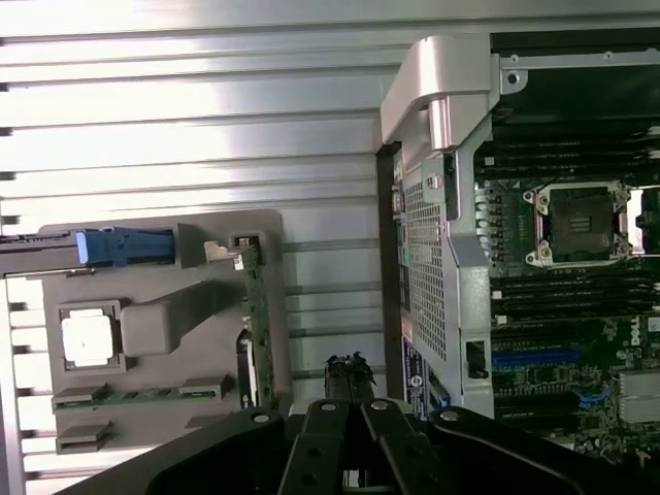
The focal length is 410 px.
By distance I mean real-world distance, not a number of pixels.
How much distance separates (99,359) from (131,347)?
160mm

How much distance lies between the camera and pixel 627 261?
1.192 ft

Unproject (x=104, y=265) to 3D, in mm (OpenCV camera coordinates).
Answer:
(-128, 8, 230)

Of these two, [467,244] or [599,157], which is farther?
[599,157]

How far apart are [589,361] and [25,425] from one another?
0.525 m

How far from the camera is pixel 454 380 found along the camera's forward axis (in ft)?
0.730

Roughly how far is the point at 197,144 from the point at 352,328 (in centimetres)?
22.0

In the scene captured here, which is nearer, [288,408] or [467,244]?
[467,244]

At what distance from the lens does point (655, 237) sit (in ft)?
1.194

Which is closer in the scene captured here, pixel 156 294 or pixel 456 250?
pixel 456 250

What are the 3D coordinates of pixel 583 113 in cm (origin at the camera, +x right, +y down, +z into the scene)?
(21.4, -11.6, 33.8)

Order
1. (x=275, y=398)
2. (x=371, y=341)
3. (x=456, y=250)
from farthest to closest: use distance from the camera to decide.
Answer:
(x=371, y=341) > (x=275, y=398) > (x=456, y=250)

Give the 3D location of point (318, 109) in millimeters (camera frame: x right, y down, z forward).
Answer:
(-10, -130, 369)

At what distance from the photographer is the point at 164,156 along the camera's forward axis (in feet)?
1.210

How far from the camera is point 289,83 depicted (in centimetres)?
36.8

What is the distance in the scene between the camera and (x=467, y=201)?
0.734ft

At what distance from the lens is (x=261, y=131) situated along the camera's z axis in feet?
1.212

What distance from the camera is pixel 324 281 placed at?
37.7 centimetres

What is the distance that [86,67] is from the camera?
365 mm

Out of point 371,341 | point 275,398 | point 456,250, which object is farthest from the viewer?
point 371,341

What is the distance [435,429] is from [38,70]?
0.445 metres

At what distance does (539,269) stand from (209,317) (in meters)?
0.301

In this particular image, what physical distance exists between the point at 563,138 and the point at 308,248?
0.810ft
